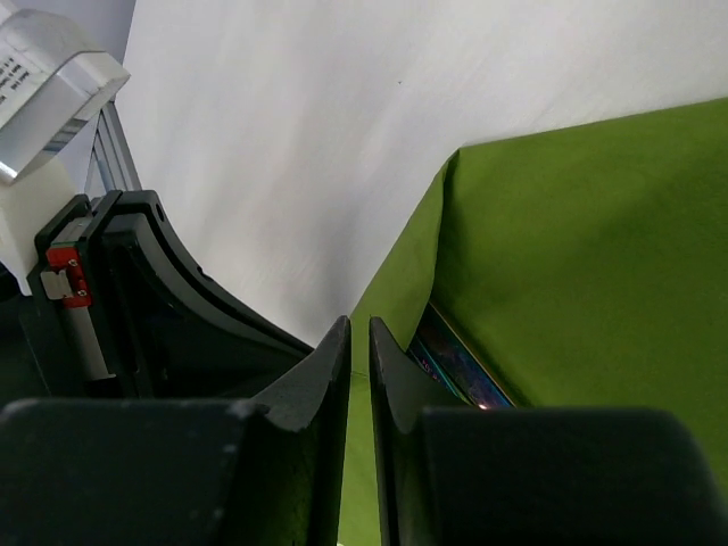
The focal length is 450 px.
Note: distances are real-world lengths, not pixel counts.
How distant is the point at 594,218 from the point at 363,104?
114mm

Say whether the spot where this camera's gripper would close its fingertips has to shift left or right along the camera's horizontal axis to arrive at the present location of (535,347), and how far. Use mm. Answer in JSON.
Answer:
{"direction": "right", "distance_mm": 59}

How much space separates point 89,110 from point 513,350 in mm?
156

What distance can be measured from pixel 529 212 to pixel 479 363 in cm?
5.7

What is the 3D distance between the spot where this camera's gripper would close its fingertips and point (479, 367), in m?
0.049

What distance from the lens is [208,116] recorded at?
31.5 cm

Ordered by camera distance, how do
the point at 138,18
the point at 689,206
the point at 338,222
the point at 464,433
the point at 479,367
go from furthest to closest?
the point at 138,18, the point at 338,222, the point at 479,367, the point at 689,206, the point at 464,433

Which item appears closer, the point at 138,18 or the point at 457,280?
the point at 457,280

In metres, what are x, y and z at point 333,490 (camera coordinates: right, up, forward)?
(-0.007, -0.046, 0.093)

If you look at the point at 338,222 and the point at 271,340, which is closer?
the point at 271,340

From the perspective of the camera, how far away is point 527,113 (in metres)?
0.145

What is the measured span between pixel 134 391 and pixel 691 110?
0.623 ft

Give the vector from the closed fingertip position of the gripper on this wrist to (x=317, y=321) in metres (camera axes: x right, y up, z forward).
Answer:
(-0.023, -0.008, 0.090)

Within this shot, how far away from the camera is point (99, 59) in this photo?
5.10 inches

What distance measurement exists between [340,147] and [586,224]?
0.398 feet

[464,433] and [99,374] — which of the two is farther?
[99,374]

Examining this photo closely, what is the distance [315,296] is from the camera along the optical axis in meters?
0.239

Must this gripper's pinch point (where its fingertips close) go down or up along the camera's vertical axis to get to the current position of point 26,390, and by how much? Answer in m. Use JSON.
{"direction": "down", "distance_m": 0.021}

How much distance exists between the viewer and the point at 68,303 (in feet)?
0.438

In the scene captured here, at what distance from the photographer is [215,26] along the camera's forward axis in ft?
0.972

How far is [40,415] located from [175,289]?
129 millimetres

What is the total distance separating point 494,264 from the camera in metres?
0.156

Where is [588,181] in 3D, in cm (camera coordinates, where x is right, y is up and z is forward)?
(6.6, 2.7, 13.2)

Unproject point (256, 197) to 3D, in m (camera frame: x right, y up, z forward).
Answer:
(-0.067, 0.046, 0.275)

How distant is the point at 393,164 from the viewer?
0.190 metres

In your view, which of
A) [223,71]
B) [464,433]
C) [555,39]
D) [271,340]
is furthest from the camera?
[223,71]

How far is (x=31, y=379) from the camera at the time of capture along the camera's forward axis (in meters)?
0.142
